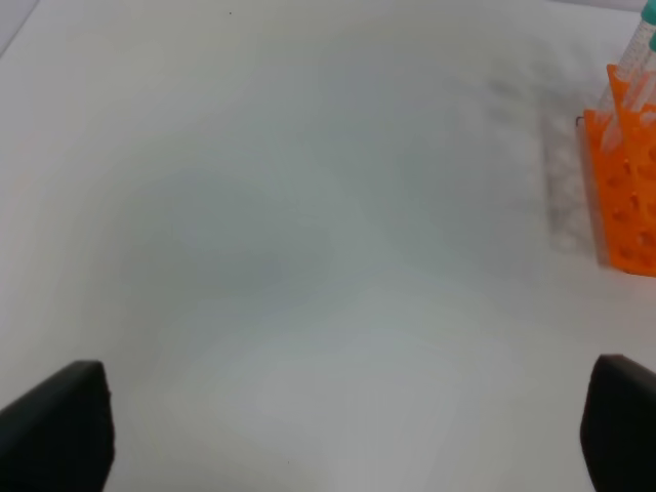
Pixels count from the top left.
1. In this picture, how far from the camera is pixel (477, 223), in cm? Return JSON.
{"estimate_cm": 48.4}
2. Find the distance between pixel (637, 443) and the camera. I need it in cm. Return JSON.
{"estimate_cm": 10.6}
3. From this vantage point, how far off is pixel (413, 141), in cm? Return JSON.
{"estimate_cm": 53.4}
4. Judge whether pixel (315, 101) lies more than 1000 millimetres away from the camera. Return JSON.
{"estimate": false}
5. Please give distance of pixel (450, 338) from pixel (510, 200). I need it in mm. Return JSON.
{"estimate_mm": 144}
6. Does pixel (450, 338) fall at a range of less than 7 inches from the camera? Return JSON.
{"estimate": false}
